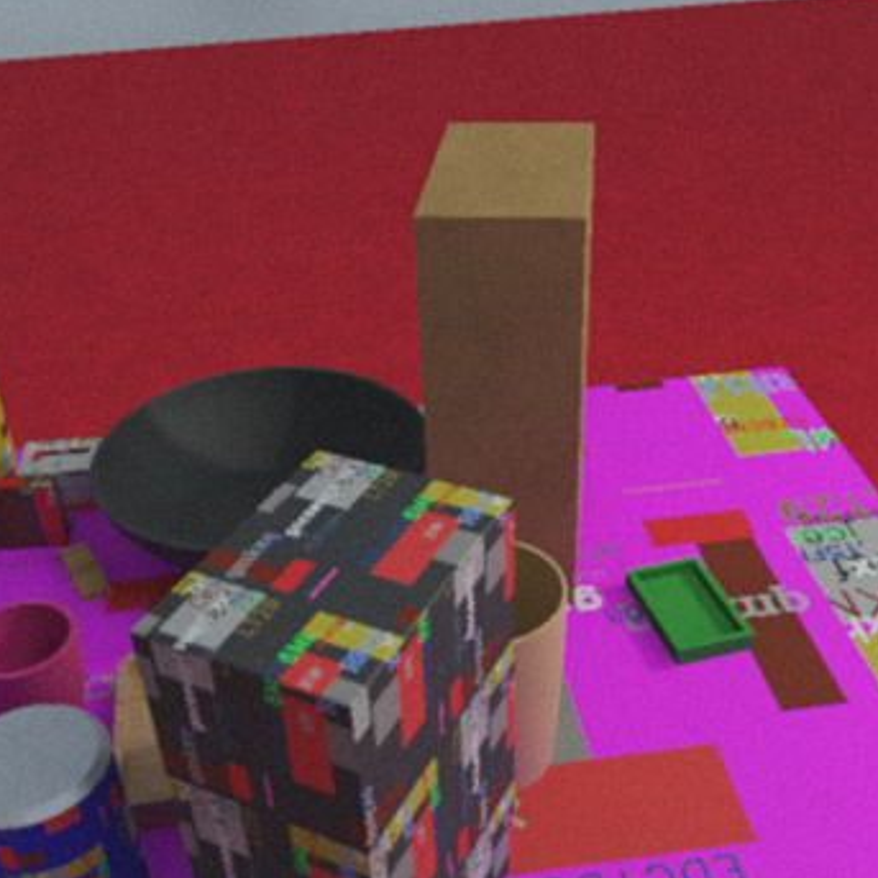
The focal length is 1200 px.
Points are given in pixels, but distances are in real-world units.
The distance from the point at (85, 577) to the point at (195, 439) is 138 millimetres.
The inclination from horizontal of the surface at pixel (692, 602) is 1 degree.
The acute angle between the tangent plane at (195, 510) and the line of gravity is 89 degrees.
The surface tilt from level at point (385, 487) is 0 degrees.
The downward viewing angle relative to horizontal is 32 degrees.
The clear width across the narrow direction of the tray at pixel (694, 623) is 39 millimetres.
